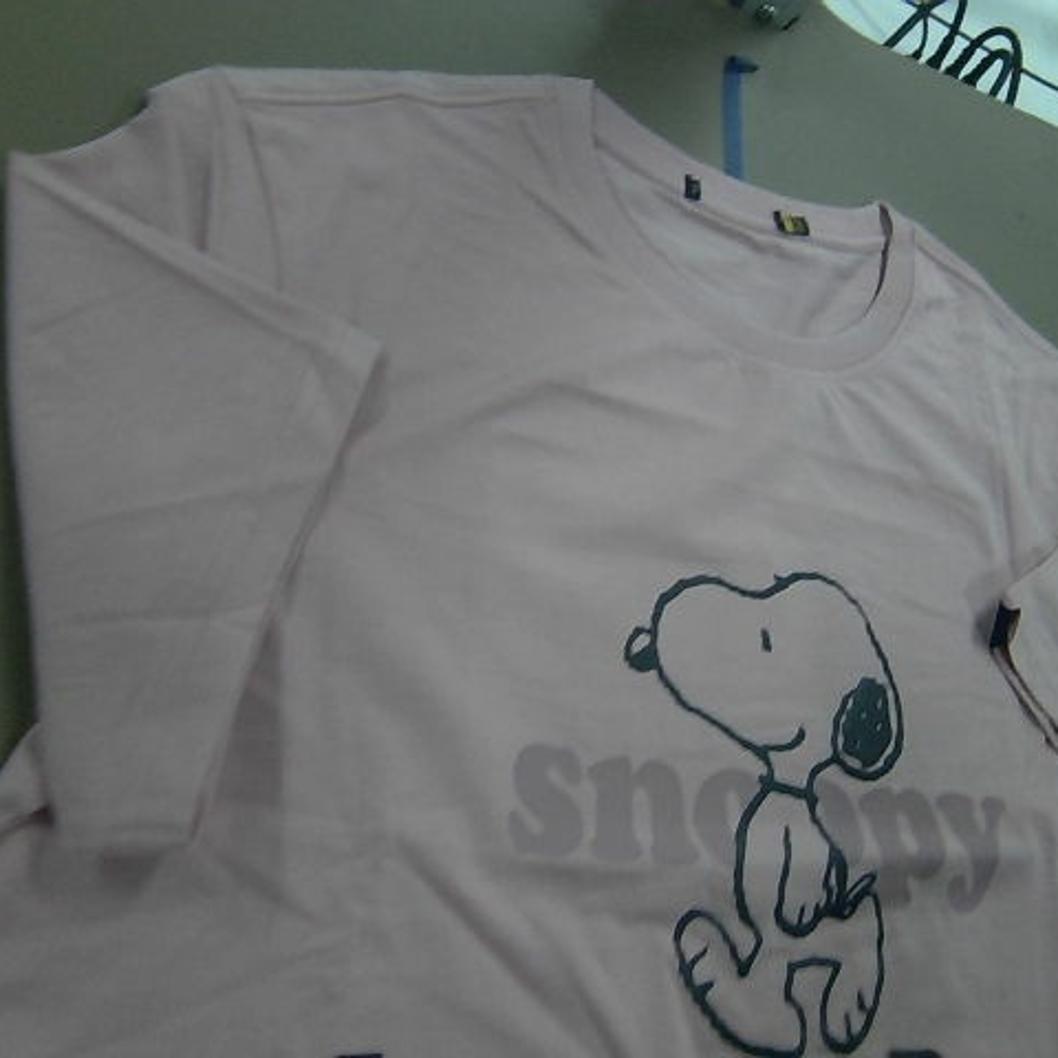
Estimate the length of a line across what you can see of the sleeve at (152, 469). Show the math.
Real size ≈ 8.7 cm
Edges: (15, 473), (330, 465)
Apparent size = √((330 - 15)² + (473 - 465)²) = 315 px
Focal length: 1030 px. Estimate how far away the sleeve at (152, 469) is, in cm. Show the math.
Depth = focal length × real size / apparent size = 1030 × 8.7 / 315 = 28.4 cm
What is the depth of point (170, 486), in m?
0.30
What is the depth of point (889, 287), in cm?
47.4
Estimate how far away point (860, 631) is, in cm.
40.2
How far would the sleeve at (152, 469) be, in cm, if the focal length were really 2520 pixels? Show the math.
Depth = focal length × real size / apparent size = 2520 × 8.7 / 315 = 69.6 cm
